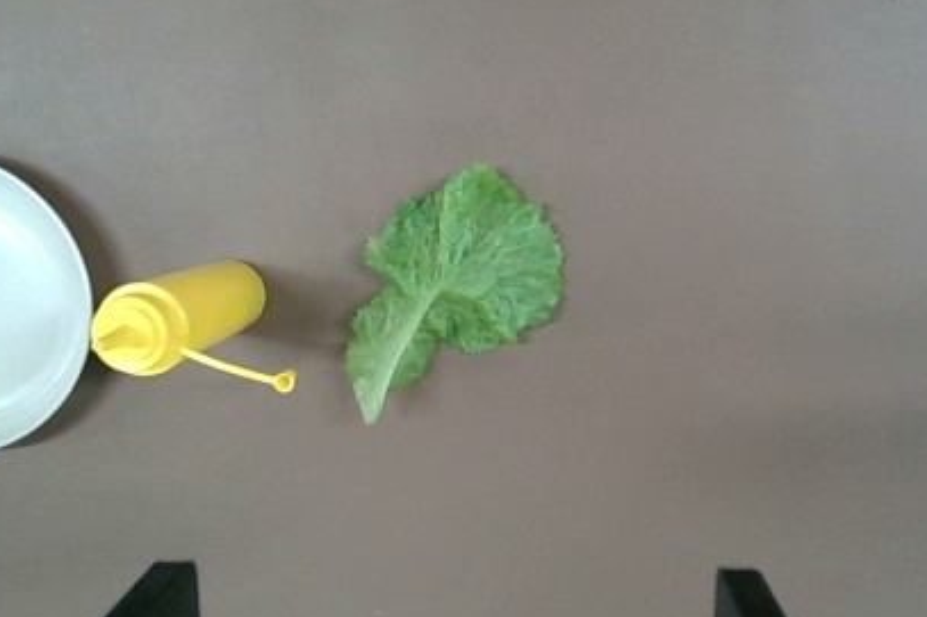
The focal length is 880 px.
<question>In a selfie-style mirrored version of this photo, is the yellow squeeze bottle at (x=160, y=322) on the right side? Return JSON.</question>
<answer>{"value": "yes"}</answer>
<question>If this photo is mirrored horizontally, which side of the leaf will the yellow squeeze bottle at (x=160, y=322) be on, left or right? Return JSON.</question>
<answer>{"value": "right"}</answer>
